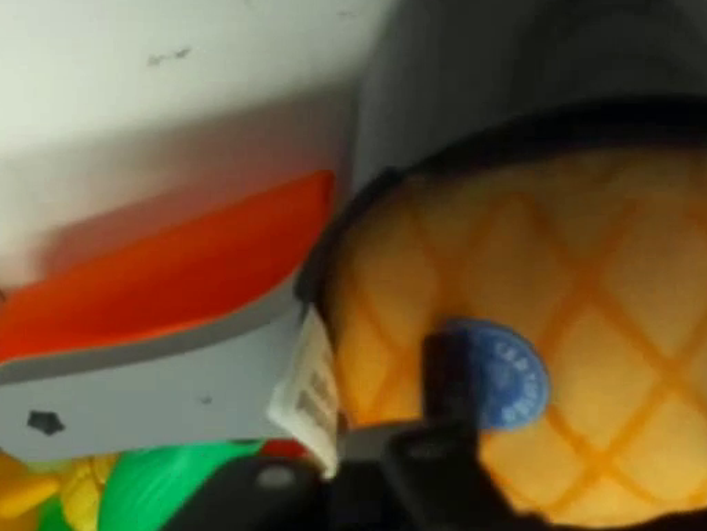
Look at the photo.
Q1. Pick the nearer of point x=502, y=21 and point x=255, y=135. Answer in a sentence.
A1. Between point x=255, y=135 and point x=502, y=21, the nearer to the camera turns out to be point x=502, y=21.

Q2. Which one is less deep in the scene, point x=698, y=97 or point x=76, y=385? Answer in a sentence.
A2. Of point x=698, y=97 and point x=76, y=385, the camera is closer to point x=698, y=97.

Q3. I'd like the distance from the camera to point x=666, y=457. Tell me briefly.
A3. Along the camera's viewing axis, point x=666, y=457 is 6.0 in out.

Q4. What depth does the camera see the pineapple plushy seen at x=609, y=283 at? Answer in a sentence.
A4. As far as I can tell, the pineapple plushy seen at x=609, y=283 is 5.9 in from the camera.

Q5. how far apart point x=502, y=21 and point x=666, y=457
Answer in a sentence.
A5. Taking depth into account, point x=502, y=21 and point x=666, y=457 are 3.0 in apart.

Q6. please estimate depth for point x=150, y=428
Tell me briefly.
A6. The depth of point x=150, y=428 is 8.0 in.

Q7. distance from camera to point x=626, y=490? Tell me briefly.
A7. The camera depth at point x=626, y=490 is 6.1 in.

